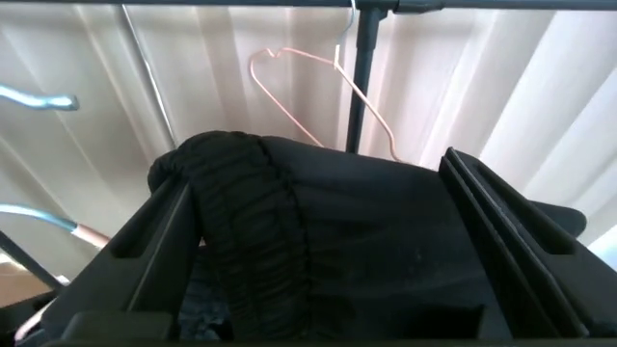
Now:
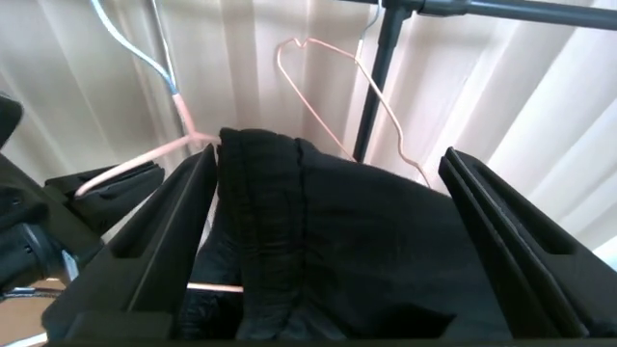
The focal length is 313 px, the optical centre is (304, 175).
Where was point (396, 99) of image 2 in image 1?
[385, 96]
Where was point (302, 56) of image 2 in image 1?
[286, 62]
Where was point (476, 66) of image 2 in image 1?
[462, 54]
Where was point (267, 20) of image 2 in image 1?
[246, 31]
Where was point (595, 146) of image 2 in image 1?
[590, 121]
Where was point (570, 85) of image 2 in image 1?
[558, 64]
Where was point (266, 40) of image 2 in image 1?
[247, 50]
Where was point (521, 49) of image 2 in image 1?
[505, 33]
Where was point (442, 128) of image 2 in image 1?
[434, 120]
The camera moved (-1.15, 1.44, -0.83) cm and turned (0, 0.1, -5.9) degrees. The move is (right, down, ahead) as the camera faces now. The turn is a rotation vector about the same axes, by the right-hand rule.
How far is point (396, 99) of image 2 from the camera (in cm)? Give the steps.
In image 1: (385, 96)
Lens distortion: small
Corrected for the turn = (385, 96) rotated by (0, -0.1, 5.9) degrees = (392, 105)
Shift in y = 105 - 99 = 6 px, too small to triangulate
Estimated depth: about 70.3 cm
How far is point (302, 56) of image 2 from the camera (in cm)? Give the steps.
In image 1: (286, 62)
Lens distortion: small
Corrected for the turn = (286, 62) rotated by (0, -0.1, 5.9) degrees = (297, 61)
Shift in x = 297 - 302 = -5 px, too small to triangulate
Estimated depth: about 65.4 cm
